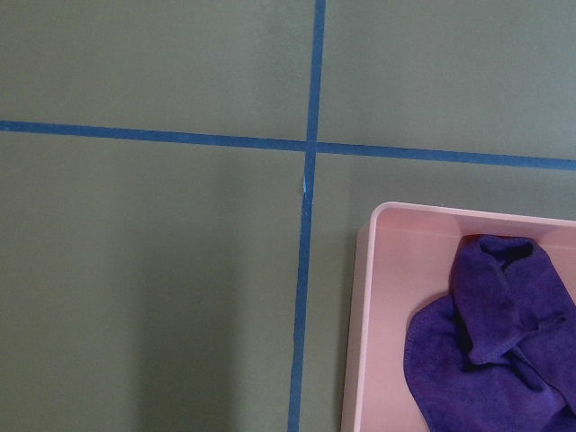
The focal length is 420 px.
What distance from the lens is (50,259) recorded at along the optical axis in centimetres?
39.0

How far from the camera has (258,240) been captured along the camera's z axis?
39.4cm

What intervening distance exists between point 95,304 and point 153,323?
57mm

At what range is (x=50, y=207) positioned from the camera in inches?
15.51

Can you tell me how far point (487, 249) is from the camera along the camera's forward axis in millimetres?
377

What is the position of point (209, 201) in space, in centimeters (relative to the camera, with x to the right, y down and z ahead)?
(-7.6, -1.3, 39.6)

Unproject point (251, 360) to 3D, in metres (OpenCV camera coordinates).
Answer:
(-0.035, 0.135, 0.385)

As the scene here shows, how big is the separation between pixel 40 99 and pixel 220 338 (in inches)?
11.38

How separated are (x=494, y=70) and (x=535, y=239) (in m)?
0.17

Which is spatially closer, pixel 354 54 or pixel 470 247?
pixel 470 247

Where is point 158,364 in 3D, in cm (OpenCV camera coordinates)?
(-12.0, 13.8, 38.4)

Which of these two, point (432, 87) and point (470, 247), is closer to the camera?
point (470, 247)

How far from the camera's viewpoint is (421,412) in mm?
374

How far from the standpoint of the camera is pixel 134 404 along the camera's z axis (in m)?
0.38

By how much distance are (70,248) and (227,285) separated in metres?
0.15

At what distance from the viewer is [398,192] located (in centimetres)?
40.0

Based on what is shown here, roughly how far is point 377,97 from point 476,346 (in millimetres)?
240

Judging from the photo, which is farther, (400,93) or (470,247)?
(400,93)

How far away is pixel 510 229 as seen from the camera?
0.33m

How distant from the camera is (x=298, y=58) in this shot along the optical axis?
16.09 inches

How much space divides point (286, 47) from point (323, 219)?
6.82 inches
